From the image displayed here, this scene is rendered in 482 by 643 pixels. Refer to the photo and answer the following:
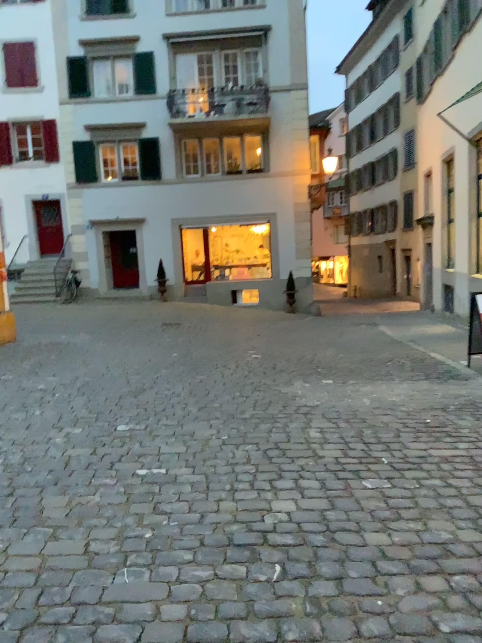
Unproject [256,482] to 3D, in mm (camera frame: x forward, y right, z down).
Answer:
(3178, 97, 1003)

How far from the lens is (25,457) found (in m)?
3.57

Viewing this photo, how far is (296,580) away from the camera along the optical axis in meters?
2.19

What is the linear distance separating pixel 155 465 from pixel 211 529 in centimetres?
95

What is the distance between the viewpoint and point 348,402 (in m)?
4.95

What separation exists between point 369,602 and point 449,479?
1.43m

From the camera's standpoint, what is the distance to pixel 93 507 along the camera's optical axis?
9.30 feet

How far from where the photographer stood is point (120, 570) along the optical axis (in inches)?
88.9

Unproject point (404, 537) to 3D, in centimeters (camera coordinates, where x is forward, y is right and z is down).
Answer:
(253, 78, 106)

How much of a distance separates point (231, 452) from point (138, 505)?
96cm

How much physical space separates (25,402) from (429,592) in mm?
3833

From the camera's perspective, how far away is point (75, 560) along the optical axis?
233cm

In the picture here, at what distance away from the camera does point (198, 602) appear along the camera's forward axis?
2.05m

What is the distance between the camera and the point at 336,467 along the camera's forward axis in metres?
3.41

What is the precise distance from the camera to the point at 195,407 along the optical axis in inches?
190

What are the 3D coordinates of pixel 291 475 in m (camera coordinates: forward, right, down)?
(3.29, 0.32, 0.99)
